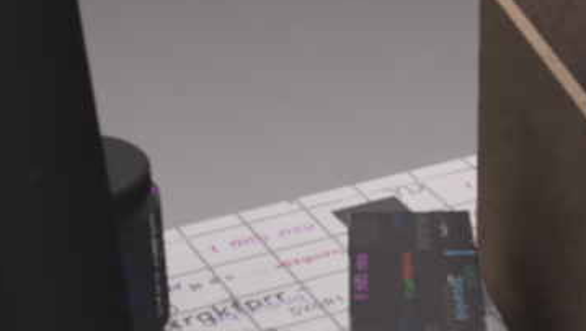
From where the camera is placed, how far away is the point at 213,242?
3.038 feet

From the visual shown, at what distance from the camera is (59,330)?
241 millimetres

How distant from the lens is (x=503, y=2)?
77.9cm

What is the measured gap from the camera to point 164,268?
826 millimetres

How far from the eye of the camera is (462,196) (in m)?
0.964

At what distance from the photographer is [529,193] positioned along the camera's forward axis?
758 mm

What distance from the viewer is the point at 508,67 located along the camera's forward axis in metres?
0.774
